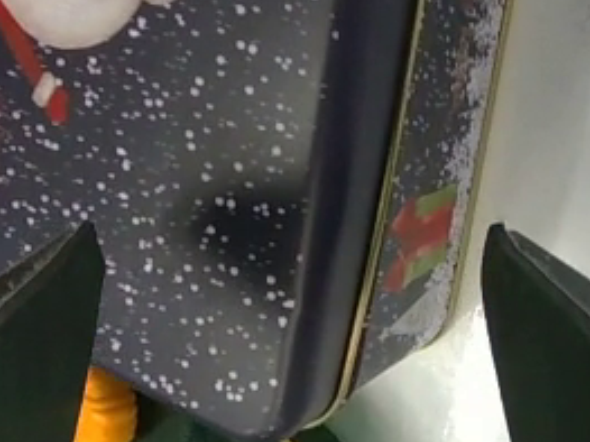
Query: Judge whether point [12, 75] lies more than 33 centimetres away from the camera.
Result: no
Query: Need to know the nearer one: point [124, 404] or point [353, 281].
Result: point [353, 281]
Query: Point [566, 308] vs point [203, 263], which is nearer the lens?
Result: point [566, 308]
Query: the depth at point [487, 12] (cm)?
Result: 16.7 centimetres
Query: What's the z-distance of point [286, 254] from the camera (cm)?
Result: 14.9 centimetres
Query: Estimate the distance that separates point [124, 404] and point [566, 308]. [cm]
Result: 17.9 centimetres
